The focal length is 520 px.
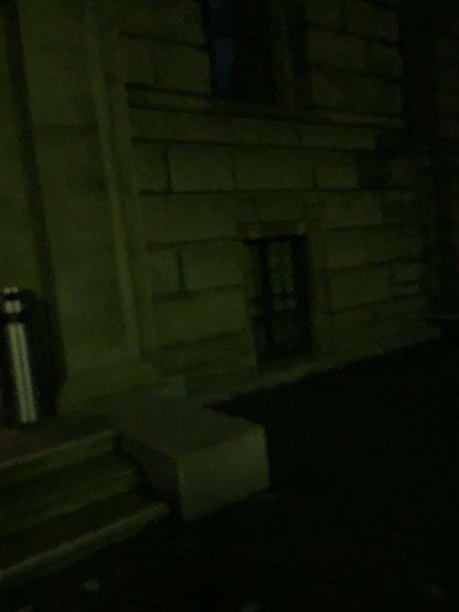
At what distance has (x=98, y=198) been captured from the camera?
4438 mm

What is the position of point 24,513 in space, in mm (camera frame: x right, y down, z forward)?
(-1165, 1223, 2957)

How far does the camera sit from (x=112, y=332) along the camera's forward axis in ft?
15.1

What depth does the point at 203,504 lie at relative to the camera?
3117 millimetres

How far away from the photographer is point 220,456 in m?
3.19

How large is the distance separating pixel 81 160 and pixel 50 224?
613mm

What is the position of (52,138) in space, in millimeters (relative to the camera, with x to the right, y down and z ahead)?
(-1428, -1304, 4215)

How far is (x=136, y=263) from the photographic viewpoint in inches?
196

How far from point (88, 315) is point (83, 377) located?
1.71 ft

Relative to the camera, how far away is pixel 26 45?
4137mm

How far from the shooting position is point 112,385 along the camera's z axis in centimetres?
452

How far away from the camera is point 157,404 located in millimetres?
4027

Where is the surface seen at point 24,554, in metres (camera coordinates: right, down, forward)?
(-1.08, 1.34, 2.73)

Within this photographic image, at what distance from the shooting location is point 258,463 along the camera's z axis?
3383 mm
